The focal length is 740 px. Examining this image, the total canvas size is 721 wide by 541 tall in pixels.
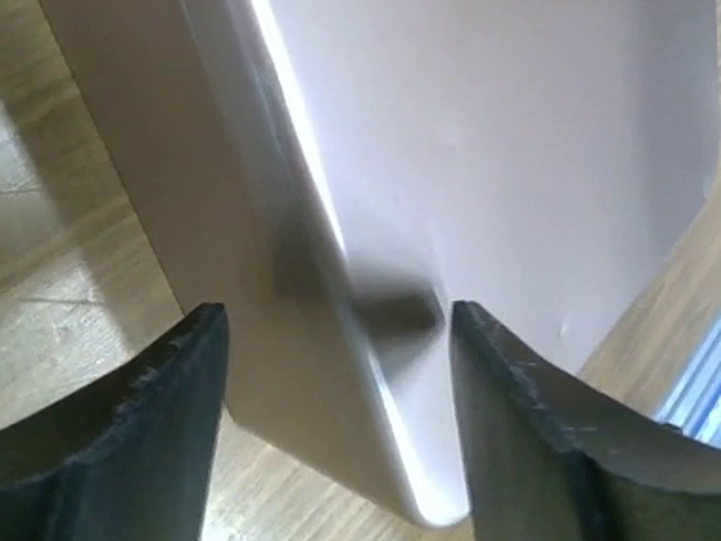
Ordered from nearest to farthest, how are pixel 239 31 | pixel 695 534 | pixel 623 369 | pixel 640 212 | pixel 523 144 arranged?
pixel 695 534
pixel 239 31
pixel 523 144
pixel 640 212
pixel 623 369

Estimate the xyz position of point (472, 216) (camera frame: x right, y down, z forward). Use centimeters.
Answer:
(2.3, -1.1, 15.6)

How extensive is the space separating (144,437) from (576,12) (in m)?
0.141

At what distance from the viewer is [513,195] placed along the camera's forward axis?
0.546ft

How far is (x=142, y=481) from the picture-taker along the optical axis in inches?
3.41

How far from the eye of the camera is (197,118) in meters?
0.130

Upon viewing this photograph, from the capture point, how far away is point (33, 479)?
6.3 centimetres

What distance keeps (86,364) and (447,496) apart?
88 millimetres

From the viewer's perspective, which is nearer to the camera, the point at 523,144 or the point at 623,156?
the point at 523,144

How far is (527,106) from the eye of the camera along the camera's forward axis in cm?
16.4

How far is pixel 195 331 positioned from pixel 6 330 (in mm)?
56

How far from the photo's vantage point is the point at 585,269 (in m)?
0.198

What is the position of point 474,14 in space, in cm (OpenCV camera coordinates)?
(2.3, -5.1, 14.4)

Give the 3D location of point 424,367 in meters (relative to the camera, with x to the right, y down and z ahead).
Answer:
(0.013, 0.020, 0.153)

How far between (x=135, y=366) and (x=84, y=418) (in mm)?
20

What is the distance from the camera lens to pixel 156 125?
14.1 cm

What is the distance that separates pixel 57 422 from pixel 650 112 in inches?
7.31

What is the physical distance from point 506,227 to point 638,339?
28.7cm

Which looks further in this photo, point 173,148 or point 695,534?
point 173,148

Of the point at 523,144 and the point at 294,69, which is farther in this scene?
the point at 523,144

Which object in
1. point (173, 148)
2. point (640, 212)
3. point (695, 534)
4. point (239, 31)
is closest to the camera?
point (695, 534)

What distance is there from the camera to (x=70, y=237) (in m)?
0.161

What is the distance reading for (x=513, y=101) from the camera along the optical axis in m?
0.160
